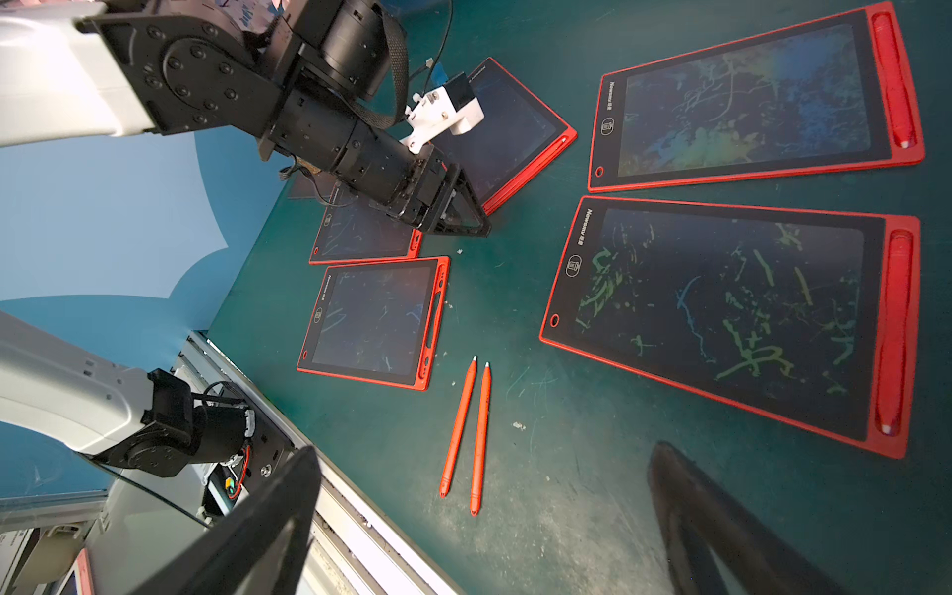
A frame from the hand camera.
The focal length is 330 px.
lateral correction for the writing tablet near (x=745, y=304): right
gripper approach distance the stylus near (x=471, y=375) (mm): 195
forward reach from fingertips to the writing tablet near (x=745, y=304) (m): 0.151
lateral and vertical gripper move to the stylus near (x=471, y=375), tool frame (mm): left by 7, down by 140
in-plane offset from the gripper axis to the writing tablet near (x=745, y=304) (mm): right by 196, down by 38
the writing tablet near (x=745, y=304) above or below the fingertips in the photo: above
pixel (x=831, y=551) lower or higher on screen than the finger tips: lower
